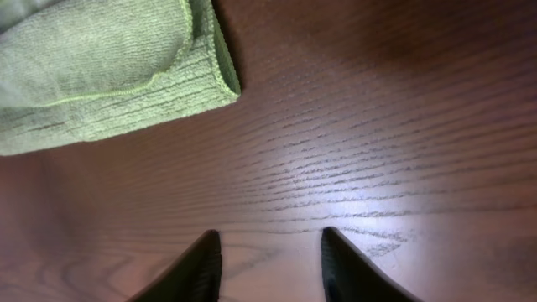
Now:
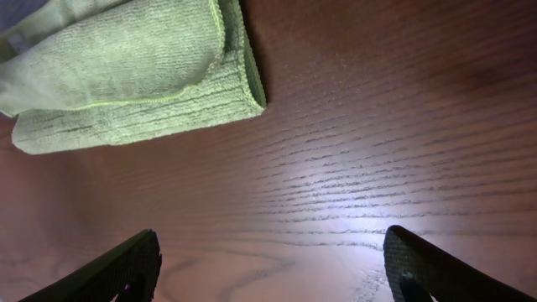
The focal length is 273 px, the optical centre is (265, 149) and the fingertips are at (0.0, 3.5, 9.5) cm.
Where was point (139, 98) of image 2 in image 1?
[109, 91]
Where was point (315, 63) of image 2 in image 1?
[287, 46]
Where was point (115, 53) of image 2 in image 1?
[82, 44]
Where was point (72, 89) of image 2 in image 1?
[40, 84]
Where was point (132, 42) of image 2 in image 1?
[98, 31]
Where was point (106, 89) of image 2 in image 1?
[76, 83]
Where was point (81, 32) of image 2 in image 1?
[43, 22]
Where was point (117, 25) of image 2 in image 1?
[80, 13]
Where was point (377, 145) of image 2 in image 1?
[353, 127]
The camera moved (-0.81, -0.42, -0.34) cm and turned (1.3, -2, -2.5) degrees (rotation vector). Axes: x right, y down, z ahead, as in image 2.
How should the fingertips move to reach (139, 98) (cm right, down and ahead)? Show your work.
In image 1: (109, 91)
Lens distortion: small
Without the rotation = (109, 91) rotated by (-1.3, 2, 2.5) degrees = (125, 92)
Disparity in x = 125 − 139 = -14 px
Pixels from centre = 125 − 265 = -140 px
Depth = (focal length × move right − pixels from centre × move ahead) / disparity = (273 × (-0.81) − (-140) × (-0.34)) / (-14) = (-221.13 − 47.6) / (-14) = -268.73 / (-14) = 19.2 cm
Right of the camera = (x − centre x) × depth / focal length = (139 − 265) × 19.2 / 273 = -8.9 cm
Down from the camera = (y − centre y) × depth / focal length = (98 − 149) × 19.2 / 273 = -3.6 cm
Offset = (right, down, depth) − fingertips = (-8.9, -3.6, 19.2) − (0.0, 3.5, 9.5) = (-8.9, -7.1, 9.7) cm
Between the fingers? no
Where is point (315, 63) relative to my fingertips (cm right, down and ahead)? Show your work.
In image 1: (287, 46)
Lens distortion: small
Without the rotation = (287, 46) rotated by (-1.3, 2, 2.5) degrees = (301, 54)
Disparity in x = 301 − 315 = -14 px
Pixels from centre = 301 − 265 = 36 px
Depth = (focal length × move right − pixels from centre × move ahead) / disparity = (273 × (-0.81) − 36 × (-0.34)) / (-14) = (-221.13 − (-12.24)) / (-14) = -208.89 / (-14) = 14.9 cm
Right of the camera = (x − centre x) × depth / focal length = (315 − 265) × 14.9 / 273 = 2.7 cm
Down from the camera = (y − centre y) × depth / focal length = (63 − 149) × 14.9 / 273 = -4.7 cm
Offset = (right, down, depth) − fingertips = (2.7, -4.7, 14.9) − (0.0, 3.5, 9.5) = (2.7, -8.2, 5.4) cm
Between the fingers? no
